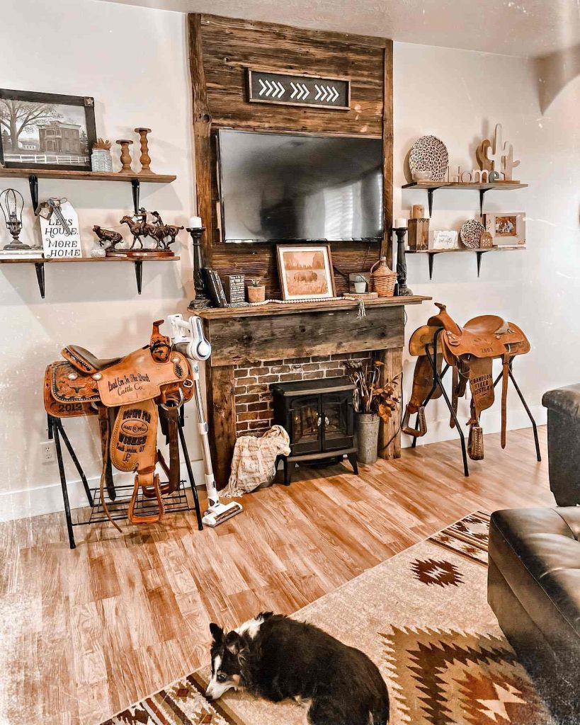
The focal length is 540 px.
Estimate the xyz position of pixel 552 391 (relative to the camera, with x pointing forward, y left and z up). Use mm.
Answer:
(2396, -1156, -129)

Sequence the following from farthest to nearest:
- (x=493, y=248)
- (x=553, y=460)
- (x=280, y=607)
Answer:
(x=493, y=248), (x=553, y=460), (x=280, y=607)

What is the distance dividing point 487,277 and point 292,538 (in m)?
2.28

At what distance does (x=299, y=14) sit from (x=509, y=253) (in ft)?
6.59

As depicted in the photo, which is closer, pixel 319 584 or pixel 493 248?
pixel 319 584

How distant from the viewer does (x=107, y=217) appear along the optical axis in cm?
279

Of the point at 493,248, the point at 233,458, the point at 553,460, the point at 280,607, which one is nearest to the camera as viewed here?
the point at 280,607

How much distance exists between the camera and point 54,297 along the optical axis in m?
2.74

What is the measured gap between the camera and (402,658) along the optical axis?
1.72 meters

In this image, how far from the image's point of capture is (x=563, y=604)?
131 centimetres

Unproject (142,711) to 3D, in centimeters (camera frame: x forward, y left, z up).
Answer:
(157, 42, -101)

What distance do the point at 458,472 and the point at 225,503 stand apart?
4.50 feet

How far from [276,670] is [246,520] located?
1.17m

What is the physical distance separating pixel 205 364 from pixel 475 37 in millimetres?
2366

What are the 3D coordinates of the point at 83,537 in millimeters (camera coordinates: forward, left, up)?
(2570, 972, -824)

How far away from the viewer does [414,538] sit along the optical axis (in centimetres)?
246

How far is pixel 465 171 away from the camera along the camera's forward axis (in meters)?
3.54

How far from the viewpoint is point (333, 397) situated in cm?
314

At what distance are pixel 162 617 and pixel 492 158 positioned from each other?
3.24 meters

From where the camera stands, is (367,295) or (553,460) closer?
(553,460)

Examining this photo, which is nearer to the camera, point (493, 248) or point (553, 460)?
point (553, 460)

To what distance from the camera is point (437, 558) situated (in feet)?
7.47

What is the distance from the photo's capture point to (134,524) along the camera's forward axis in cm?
262
